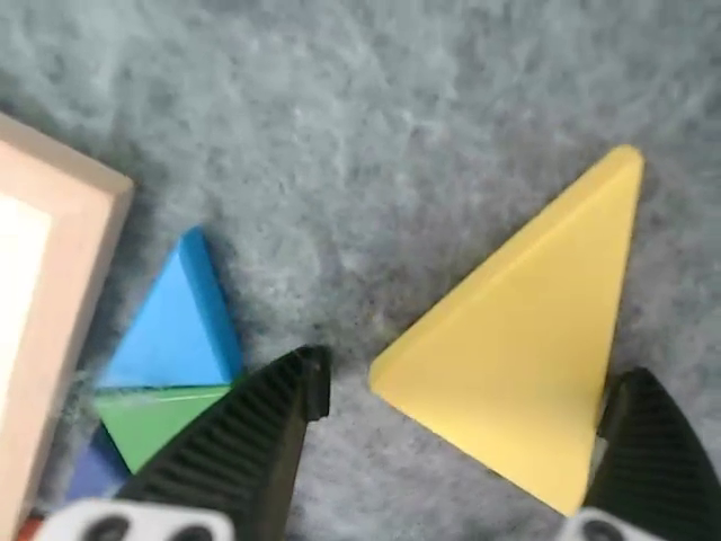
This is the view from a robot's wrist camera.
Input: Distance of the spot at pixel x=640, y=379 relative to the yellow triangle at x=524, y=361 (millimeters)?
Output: About 23mm
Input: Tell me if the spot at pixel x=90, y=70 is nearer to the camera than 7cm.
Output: No
